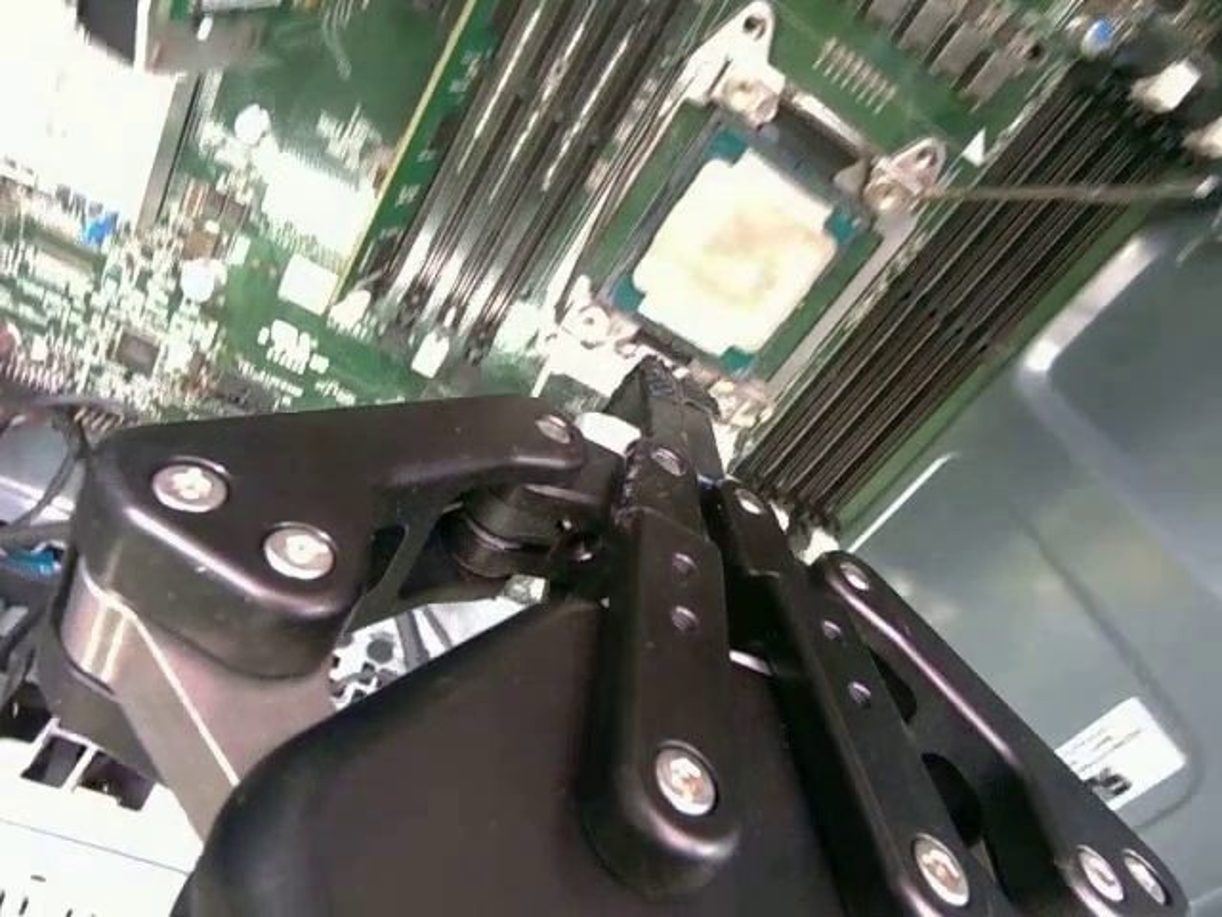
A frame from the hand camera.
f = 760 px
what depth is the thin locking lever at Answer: approx. 7.7 inches
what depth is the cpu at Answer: approx. 7.7 inches
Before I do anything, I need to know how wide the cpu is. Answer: approx. 1.7 inches
